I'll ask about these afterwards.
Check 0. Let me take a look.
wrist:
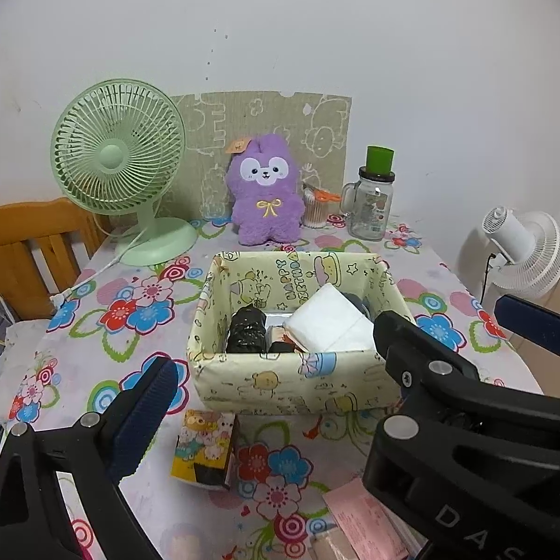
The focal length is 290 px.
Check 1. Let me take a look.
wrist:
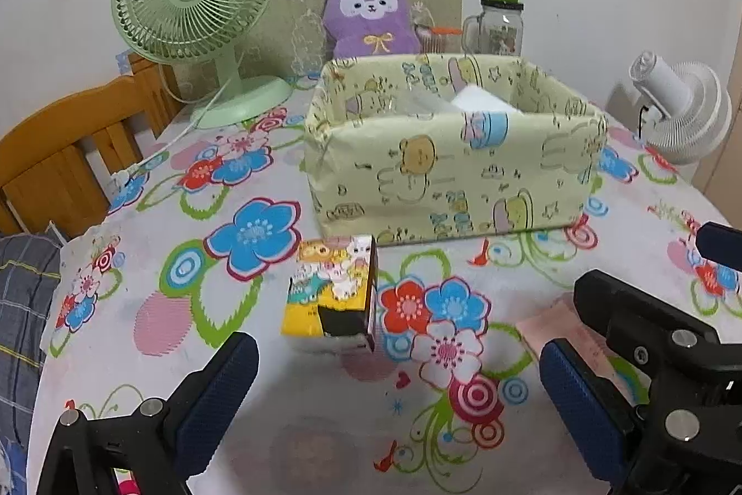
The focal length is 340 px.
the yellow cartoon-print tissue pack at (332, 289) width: 5.0 cm.
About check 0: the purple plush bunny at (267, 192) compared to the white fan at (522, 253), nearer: The purple plush bunny.
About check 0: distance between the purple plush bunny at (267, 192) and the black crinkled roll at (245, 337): 29.3 cm.
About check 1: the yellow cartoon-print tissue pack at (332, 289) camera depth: 18.9 cm.
